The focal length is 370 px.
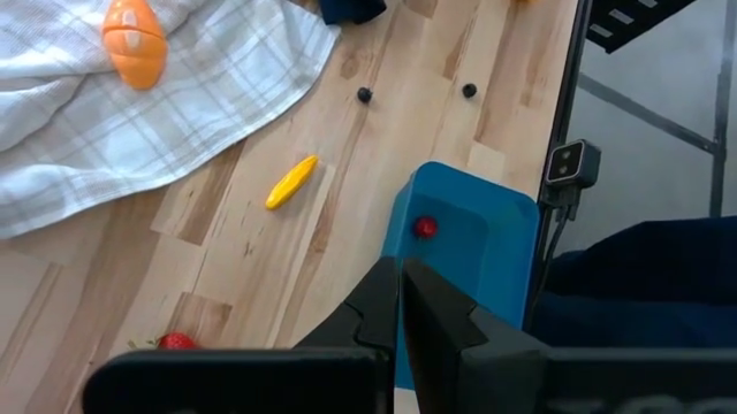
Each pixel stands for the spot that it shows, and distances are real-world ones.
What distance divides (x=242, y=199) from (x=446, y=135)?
224 millimetres

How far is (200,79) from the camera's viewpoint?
343mm

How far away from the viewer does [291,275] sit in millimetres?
343

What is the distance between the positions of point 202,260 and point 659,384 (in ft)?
1.11

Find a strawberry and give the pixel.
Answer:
[176, 340]

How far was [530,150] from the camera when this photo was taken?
43.8 centimetres

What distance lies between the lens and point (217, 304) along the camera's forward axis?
1.054 feet

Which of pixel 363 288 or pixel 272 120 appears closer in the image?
pixel 363 288

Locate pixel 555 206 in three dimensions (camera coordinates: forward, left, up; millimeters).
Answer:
(421, -209, 4)

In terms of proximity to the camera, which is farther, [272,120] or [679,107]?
[679,107]

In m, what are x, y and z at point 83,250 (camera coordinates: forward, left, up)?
(0.300, 0.233, -0.032)

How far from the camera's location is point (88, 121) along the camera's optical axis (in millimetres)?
310

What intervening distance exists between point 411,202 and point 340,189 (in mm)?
75

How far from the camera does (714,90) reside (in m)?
1.89

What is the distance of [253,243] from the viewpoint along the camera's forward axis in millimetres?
338

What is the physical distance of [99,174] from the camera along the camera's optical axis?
0.969 ft

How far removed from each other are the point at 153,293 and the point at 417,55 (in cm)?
35.3

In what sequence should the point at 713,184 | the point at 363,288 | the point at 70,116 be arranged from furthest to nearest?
the point at 713,184 → the point at 70,116 → the point at 363,288
